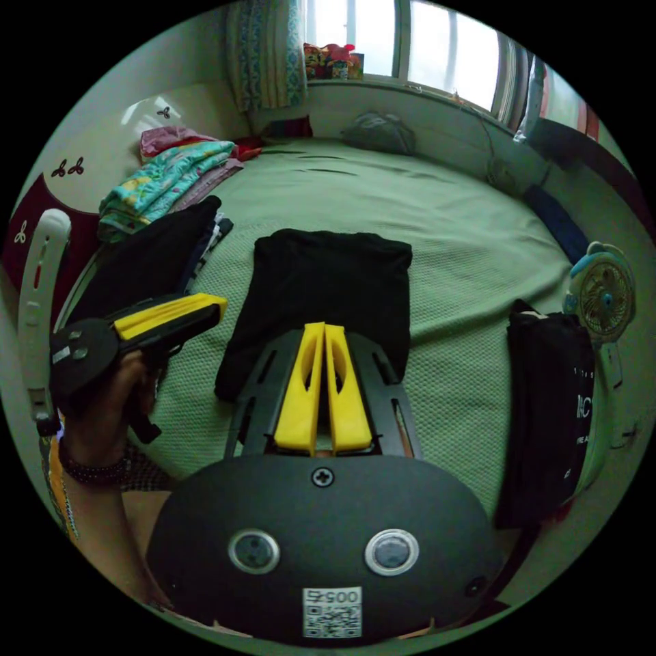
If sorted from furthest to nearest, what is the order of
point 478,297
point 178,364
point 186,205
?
point 186,205, point 478,297, point 178,364

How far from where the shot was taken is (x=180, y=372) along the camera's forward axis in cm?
28.2

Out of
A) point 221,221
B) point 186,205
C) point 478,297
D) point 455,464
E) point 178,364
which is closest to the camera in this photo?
point 455,464

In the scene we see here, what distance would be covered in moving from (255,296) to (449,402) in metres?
0.372

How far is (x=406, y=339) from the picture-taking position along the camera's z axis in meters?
0.281

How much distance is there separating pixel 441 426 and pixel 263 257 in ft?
1.443

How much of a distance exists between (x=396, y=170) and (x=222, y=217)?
32.92 inches

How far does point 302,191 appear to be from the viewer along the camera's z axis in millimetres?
529

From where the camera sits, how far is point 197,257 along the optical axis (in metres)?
0.328

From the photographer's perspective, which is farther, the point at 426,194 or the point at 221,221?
the point at 426,194

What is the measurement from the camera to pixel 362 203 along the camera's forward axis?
48.8 centimetres

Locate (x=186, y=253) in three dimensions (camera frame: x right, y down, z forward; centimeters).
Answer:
(-29.3, -16.2, 30.5)

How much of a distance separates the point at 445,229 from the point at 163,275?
69.7 cm

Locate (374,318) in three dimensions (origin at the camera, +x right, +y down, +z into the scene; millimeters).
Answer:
(70, -24, 299)

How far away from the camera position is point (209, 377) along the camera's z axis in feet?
0.914

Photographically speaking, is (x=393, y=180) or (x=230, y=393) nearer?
(x=230, y=393)

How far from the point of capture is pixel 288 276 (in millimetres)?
329

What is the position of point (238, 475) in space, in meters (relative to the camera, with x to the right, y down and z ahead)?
(-0.027, 0.043, 0.044)

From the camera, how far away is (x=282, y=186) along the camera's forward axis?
559 millimetres

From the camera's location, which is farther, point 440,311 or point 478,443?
point 440,311

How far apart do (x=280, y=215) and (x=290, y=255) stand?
207mm

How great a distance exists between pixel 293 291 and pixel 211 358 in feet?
0.606

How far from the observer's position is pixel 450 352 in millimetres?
291
